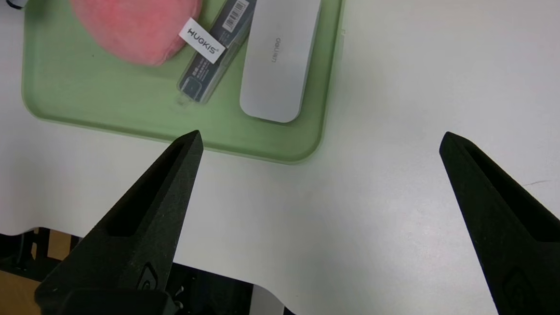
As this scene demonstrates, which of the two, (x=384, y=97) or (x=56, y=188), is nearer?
(x=384, y=97)

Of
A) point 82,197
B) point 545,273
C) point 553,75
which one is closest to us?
point 545,273

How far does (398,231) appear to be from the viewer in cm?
30.7

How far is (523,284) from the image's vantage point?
68mm

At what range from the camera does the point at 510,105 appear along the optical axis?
274mm

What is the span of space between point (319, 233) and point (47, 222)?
0.359m

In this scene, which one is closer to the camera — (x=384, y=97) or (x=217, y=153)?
(x=384, y=97)

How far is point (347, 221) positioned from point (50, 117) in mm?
386

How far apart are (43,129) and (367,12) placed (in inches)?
16.46

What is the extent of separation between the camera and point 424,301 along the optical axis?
0.305 meters

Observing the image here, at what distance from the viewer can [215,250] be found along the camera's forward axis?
0.361 m

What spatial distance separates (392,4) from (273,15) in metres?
0.115

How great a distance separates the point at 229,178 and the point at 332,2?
21.3 centimetres

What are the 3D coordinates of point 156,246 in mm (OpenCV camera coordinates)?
(-33, 24, 85)

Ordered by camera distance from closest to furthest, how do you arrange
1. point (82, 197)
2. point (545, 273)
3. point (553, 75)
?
point (545, 273)
point (553, 75)
point (82, 197)

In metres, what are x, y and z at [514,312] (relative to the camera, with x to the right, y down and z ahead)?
(0.055, 0.037, 0.071)

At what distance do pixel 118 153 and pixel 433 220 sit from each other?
36.2 cm

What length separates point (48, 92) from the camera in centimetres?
40.2

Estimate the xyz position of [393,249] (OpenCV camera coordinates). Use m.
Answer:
(0.115, 0.093, 0.310)

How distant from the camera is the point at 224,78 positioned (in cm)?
34.1

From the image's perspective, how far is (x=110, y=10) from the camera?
0.278 metres

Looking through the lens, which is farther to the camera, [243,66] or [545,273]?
[243,66]

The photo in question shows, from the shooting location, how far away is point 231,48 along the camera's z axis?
0.322 meters
